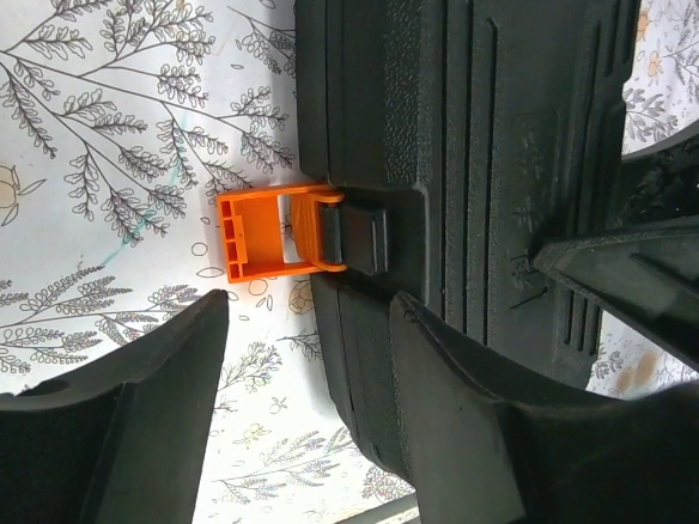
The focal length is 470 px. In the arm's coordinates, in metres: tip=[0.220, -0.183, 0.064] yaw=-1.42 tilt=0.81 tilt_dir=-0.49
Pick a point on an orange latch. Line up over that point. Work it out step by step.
Orange latch: at (248, 212)
Going straight down, the gripper lands at: (247, 264)
Error right in the image ≈ 0.003 m
Error up in the image ≈ 0.020 m
Image right, in the arm's axes = (cos(yaw), sin(yaw)) = (cos(-1.42), sin(-1.42)) = (0.150, -0.989)
Image up, in the arm's axes = (-sin(yaw), cos(yaw)) = (0.989, 0.150)
Move = error right × image right + error up × image up = 0.003 × (0.150, -0.989) + 0.020 × (0.989, 0.150) = (0.020, 0.000) m
New position = tip + move = (0.220, -0.183) + (0.020, 0.000) = (0.240, -0.183) m
Length of the move = √(0.020² + 0.000²) = 0.02000 m
Lined up to begin with (within 0.02 m)? 0.02000 ≥ 0.02, so no
